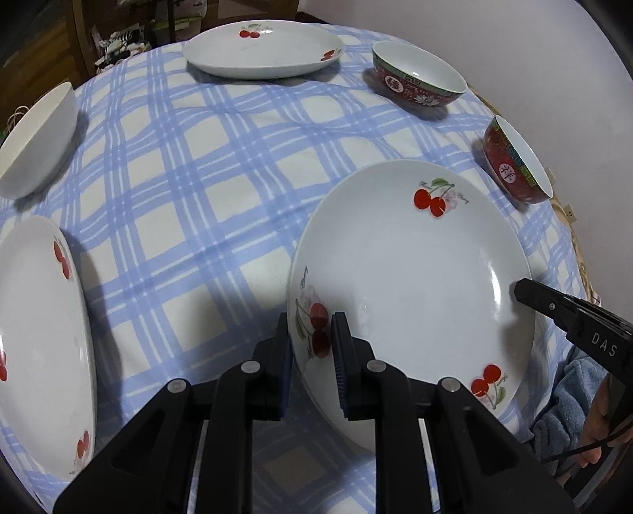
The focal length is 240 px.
Q1. Tell me which of point <208, 416> and the blue plaid tablecloth located at <190, 190> is more distant from the lens.
A: the blue plaid tablecloth located at <190, 190>
B: point <208, 416>
A1. A

Q2. Compare point <126, 342> with point <434, 301>: which one is closer to the camera?
A: point <126, 342>
B: point <434, 301>
A2. A

Q3. What's the z-distance of point <383, 218> from the camera?
A: 32 centimeters
B: 15 centimeters
A3. B

Q4. Is distance camera to point <452, 261> smaller than 30 centimeters?
A: Yes
B: No
A4. A

Q5. In this picture, how far from the camera is point <362, 232>?
A: 15 centimeters
B: 7 centimeters
A5. A

Q6. does point <239, 125> sit further than 9 centimeters away from the lens
A: No
B: Yes
A6. B

Q7. I want to know how far point <383, 218> is from the blue plaid tablecloth located at <190, 190>.
A: 13 centimeters
B: 27 centimeters
C: 6 centimeters
D: 3 centimeters
A7. A

